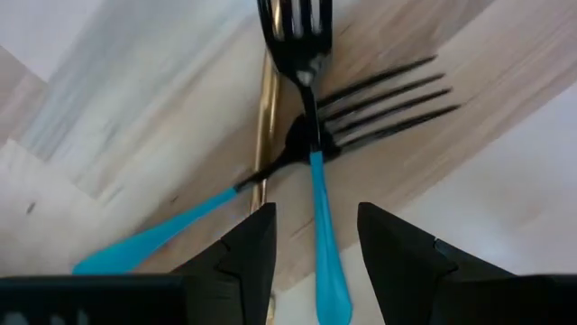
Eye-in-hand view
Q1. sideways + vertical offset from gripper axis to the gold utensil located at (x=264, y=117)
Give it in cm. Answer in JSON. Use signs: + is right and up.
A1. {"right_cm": -2.0, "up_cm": 3.5}

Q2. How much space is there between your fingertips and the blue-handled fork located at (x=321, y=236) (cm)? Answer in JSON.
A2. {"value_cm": 2.1}

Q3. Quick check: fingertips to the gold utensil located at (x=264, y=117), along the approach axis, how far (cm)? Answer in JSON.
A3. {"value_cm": 1.2}

